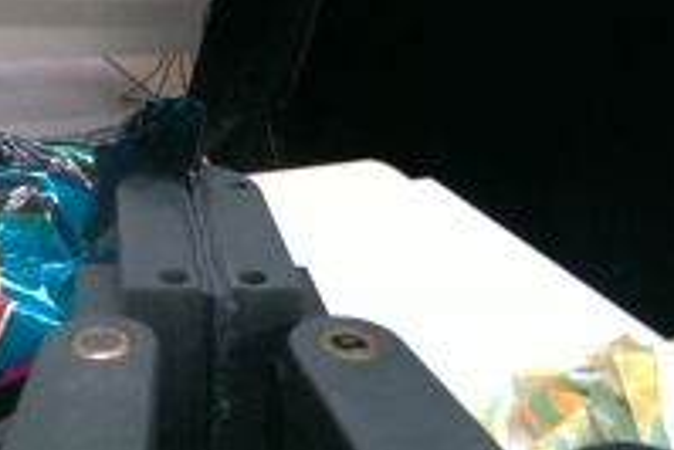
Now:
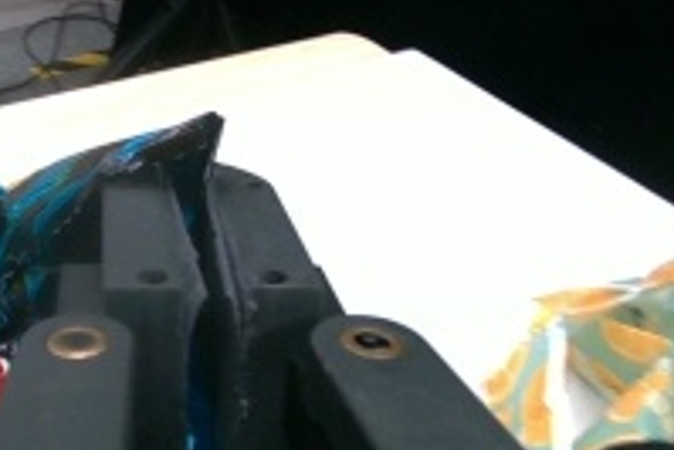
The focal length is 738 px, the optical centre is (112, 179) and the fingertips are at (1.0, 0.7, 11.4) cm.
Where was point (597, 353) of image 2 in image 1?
[536, 406]
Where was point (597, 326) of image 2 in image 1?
[545, 392]
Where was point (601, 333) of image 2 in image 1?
[547, 396]
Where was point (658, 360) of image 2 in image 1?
[577, 409]
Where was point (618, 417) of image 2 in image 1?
[542, 445]
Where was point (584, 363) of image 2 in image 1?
[529, 415]
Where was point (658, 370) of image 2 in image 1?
[575, 415]
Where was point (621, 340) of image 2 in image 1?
[559, 400]
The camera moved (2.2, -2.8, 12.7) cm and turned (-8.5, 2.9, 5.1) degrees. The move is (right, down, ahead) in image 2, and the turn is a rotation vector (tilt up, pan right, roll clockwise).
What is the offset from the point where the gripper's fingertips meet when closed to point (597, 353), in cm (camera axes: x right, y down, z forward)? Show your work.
Match in image 1: (536, 406)
Lens distortion: small
With the camera's turn undone = (536, 406) rotated by (8.5, -2.9, -5.1) degrees = (489, 252)
Parallax in x = 489 − 597 = -108 px
Pixels from centre = 489 − 112 = 377 px
Depth = (focal length × move right − pixels from centre × move ahead) / parallax = (738 × 2.2 − 377 × 12.7) / (-108) = (1623.6 − 4787.9) / (-108) = -3164.3 / (-108) = 29.3 cm
Right of the camera ≈ 19.5 cm
Down from the camera ≈ 7.0 cm
From the fingertips = (right, down, depth) − fingertips = (19.5, 7.0, 29.3) − (1.0, 0.7, 11.4) = (18.5, 6.3, 17.9) cm
Is that point where the fingertips would close? no
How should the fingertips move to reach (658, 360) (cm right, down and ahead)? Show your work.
Match in image 1: (577, 409)
Lens distortion: small
With the camera's turn undone = (577, 409) rotated by (8.5, -2.9, -5.1) degrees = (526, 251)
Parallax in x = 526 − 658 = -132 px
Pixels from centre = 526 − 112 = 414 px
Depth = (focal length × move right − pixels from centre × move ahead) / parallax = (738 × 2.2 − 414 × 12.7) / (-132) = (1623.6 − 5257.8) / (-132) = -3634.2 / (-132) = 27.5 cm
Right of the camera ≈ 20.6 cm
Down from the camera ≈ 6.8 cm
From the fingertips = (right, down, depth) − fingertips = (20.6, 6.8, 27.5) − (1.0, 0.7, 11.4) = (19.6, 6.1, 16.1) cm
Is that point where the fingertips would close? no
